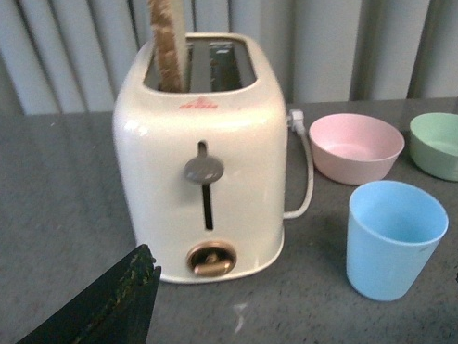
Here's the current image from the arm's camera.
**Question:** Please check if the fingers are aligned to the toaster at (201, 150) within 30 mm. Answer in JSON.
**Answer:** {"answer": false}

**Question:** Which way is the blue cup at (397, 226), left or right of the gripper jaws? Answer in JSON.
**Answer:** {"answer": "right"}

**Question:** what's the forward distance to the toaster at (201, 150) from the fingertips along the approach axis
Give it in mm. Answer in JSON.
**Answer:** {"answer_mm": 135}

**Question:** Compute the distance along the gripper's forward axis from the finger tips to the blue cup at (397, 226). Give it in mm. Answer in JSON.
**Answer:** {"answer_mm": 181}

